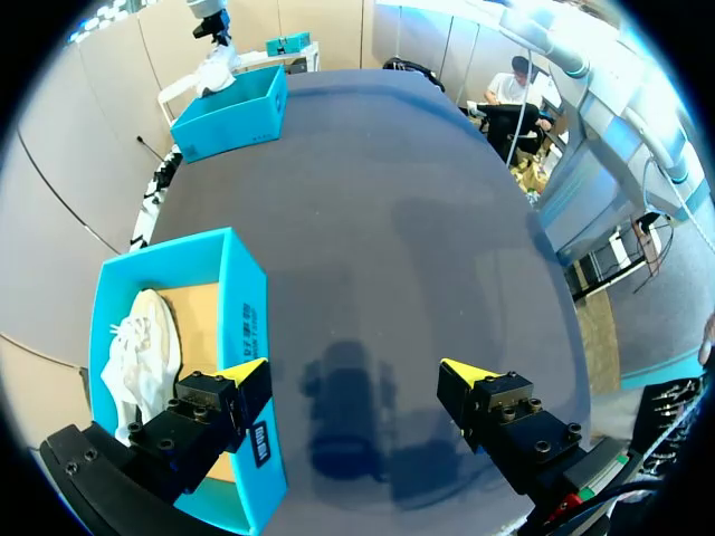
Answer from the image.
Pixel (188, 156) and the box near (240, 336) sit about 0.605 meters from each other.
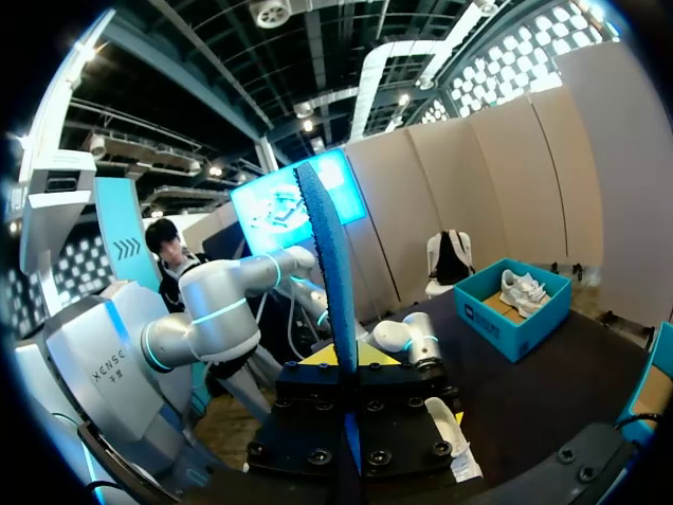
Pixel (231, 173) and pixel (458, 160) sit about 5.819 meters from each other.
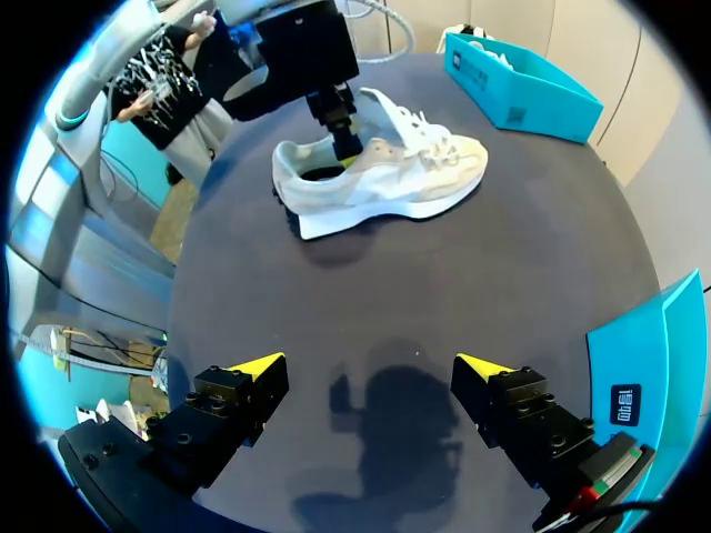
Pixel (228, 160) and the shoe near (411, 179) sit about 0.433 meters from each other.
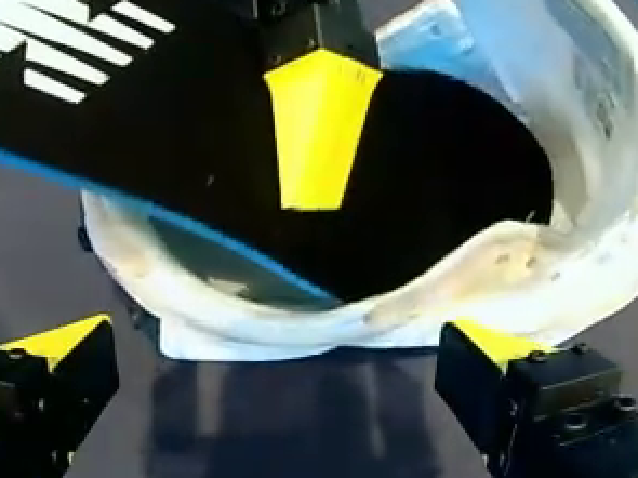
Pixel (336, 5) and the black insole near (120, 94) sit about 0.060 meters from each other.
